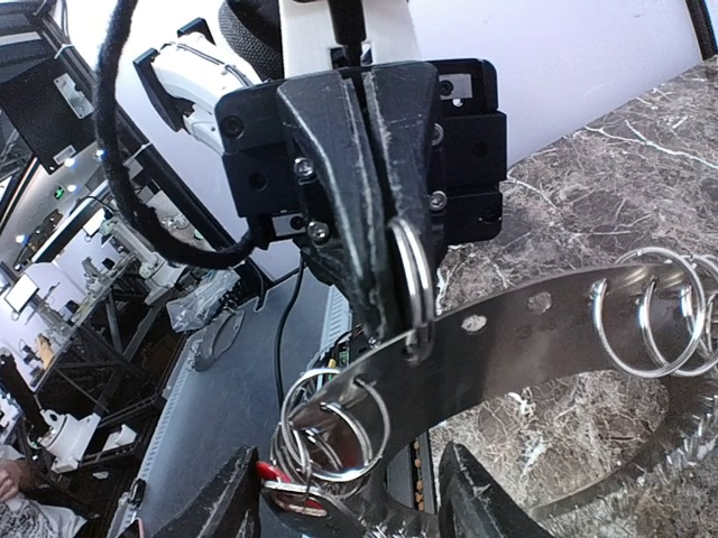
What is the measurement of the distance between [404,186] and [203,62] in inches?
13.17

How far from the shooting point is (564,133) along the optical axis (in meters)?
0.562

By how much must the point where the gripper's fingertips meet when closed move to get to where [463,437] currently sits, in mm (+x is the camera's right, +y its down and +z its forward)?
(93, 84, 189)

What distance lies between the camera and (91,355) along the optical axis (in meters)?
2.834

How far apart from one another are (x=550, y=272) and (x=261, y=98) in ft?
1.115

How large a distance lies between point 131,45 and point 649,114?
820mm

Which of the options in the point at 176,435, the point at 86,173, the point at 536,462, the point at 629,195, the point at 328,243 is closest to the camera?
the point at 328,243

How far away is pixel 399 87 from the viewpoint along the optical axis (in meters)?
0.092

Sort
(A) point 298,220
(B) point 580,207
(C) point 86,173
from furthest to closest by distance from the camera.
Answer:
1. (C) point 86,173
2. (B) point 580,207
3. (A) point 298,220

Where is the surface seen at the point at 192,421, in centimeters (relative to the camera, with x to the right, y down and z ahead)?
(-24.4, 23.7, 53.6)

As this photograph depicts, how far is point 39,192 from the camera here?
351.5 cm

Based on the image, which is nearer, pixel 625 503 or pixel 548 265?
pixel 625 503

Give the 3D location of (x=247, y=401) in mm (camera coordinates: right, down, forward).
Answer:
(-138, 180, 494)

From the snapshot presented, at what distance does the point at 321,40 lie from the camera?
0.119m

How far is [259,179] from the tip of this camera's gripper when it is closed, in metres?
0.099

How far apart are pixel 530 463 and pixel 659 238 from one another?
0.805 ft

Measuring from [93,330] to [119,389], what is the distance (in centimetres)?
56.6

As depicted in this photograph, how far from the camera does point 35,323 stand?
2433mm

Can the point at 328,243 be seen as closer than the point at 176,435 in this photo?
Yes

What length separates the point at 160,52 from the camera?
0.335 m

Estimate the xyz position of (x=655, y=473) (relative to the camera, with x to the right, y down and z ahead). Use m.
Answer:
(0.195, 0.129, 0.166)

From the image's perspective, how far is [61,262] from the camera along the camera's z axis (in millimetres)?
2817

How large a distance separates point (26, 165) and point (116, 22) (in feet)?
15.775

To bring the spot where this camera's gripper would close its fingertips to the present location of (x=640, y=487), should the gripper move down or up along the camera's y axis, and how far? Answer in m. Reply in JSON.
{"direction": "down", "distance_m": 0.085}

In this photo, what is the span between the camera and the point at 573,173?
1.441ft

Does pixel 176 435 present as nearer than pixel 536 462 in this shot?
No

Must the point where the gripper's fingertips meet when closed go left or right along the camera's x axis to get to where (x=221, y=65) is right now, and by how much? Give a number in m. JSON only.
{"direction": "left", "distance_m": 0.115}
